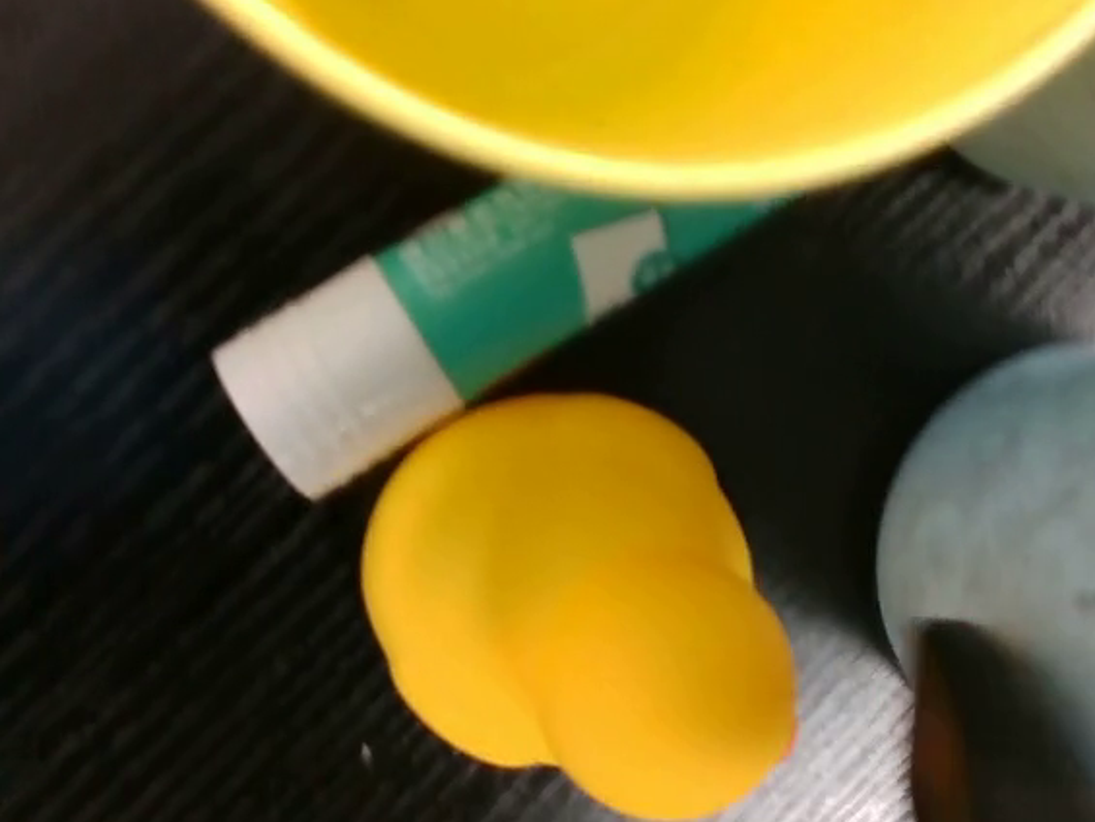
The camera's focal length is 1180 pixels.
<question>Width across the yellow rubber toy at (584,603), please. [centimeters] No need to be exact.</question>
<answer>4 cm</answer>
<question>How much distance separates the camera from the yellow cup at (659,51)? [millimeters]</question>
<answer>139 mm</answer>
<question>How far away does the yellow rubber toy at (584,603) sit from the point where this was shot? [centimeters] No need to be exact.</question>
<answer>12 cm</answer>
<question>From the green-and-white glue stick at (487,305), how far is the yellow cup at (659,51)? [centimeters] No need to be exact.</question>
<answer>4 cm</answer>
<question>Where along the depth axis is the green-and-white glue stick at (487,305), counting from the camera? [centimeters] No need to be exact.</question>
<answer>13 cm</answer>
